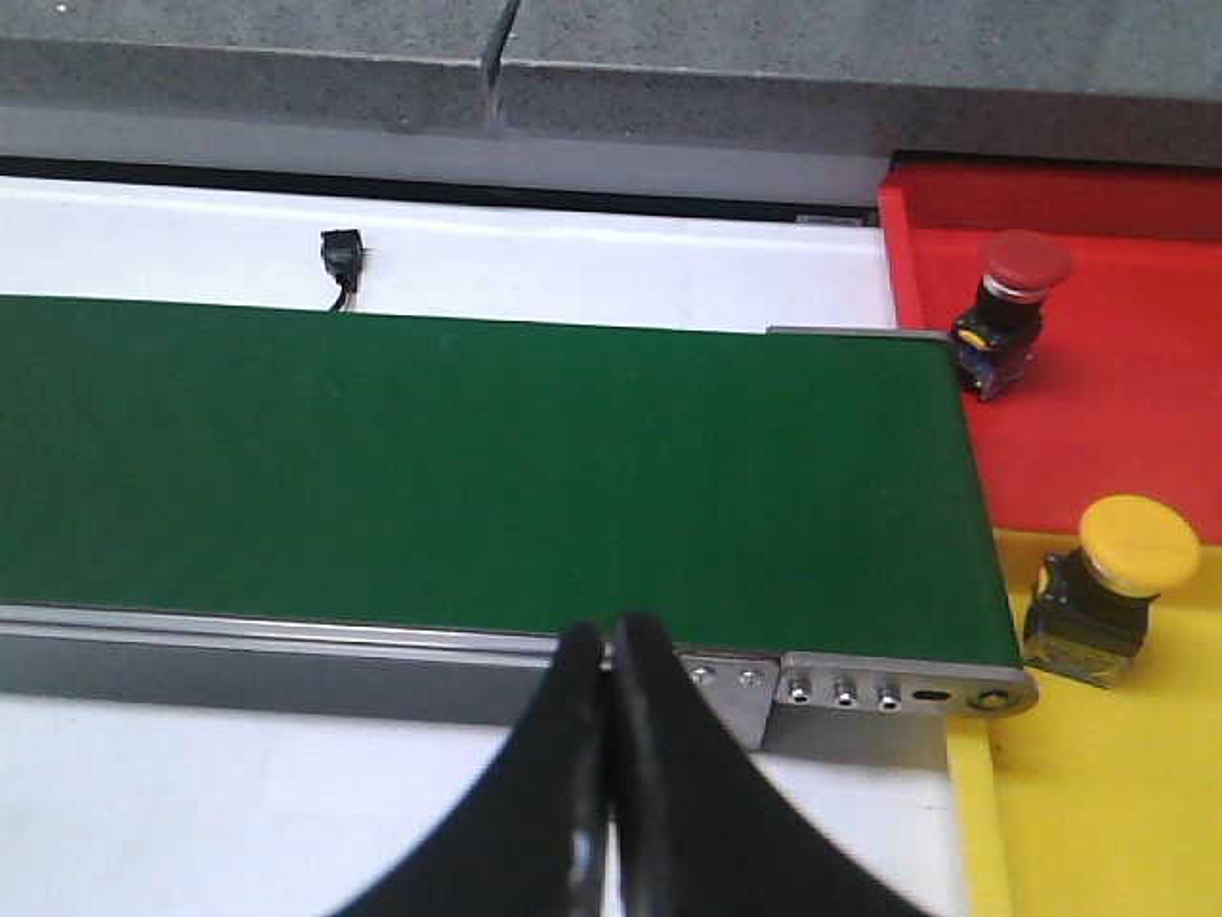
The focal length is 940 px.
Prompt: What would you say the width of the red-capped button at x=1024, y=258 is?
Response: 3.6 cm

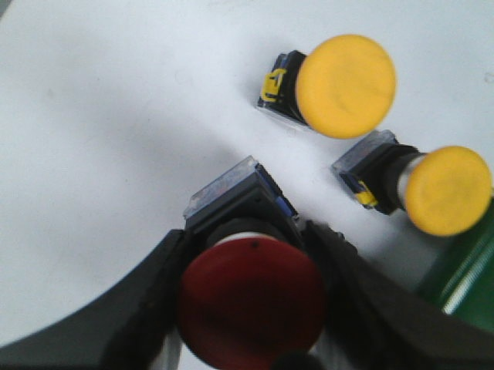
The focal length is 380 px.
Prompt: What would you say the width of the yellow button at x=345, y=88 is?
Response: 3.7 cm

